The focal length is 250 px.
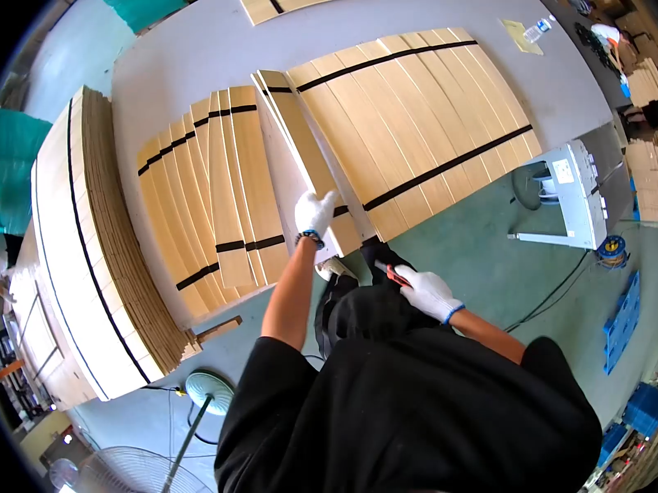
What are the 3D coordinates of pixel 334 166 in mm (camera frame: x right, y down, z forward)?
(11, -198, 606)

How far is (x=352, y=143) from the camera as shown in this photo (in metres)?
0.59

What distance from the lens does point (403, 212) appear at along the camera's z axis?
603mm

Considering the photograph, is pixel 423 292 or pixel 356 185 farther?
pixel 356 185

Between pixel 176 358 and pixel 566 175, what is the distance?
1700 millimetres

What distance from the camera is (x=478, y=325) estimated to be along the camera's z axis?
0.38 meters

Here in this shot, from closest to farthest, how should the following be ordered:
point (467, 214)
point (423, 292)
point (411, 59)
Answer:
1. point (423, 292)
2. point (411, 59)
3. point (467, 214)

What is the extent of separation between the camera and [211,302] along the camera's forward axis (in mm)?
607

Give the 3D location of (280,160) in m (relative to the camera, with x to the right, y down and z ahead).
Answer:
(-0.130, -0.222, 0.622)

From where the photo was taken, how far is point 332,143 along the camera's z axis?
58.9 centimetres

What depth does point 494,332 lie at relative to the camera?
35.7cm

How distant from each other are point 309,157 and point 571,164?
1178mm

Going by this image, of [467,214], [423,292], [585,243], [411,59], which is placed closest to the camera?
[423,292]

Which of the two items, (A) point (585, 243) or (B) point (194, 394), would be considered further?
(B) point (194, 394)

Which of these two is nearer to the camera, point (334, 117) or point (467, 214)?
point (334, 117)

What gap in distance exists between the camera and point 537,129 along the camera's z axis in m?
0.63

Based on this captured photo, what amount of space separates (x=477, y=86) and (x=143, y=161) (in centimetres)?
105.8

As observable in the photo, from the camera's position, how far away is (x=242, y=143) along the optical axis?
0.57 metres

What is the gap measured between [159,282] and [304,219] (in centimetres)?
50.0

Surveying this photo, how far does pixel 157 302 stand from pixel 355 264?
1.04 meters

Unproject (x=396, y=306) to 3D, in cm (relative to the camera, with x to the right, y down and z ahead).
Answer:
(13.0, 11.6, 46.8)

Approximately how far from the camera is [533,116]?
0.62 m

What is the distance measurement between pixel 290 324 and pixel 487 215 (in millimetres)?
1515
